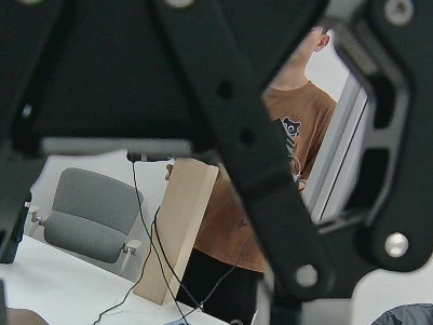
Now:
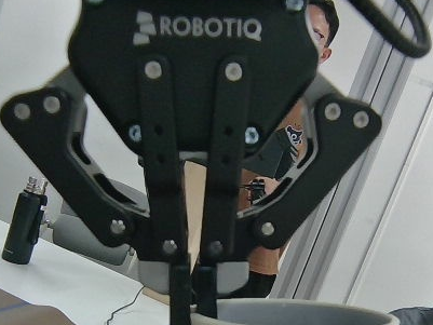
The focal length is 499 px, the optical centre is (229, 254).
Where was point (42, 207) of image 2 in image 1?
[26, 204]
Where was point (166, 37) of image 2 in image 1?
out of view
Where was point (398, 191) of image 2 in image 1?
hidden
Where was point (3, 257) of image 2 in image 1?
out of view
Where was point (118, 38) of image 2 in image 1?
out of view
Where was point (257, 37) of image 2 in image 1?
out of view
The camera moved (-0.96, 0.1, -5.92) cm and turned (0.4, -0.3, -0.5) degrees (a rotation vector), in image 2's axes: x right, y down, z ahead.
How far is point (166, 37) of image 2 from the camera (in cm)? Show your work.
In image 1: out of view, so can't triangulate
Depth: about 15.5 cm
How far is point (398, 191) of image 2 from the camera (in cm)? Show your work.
In image 1: hidden, so can't triangulate
Depth: about 244.8 cm
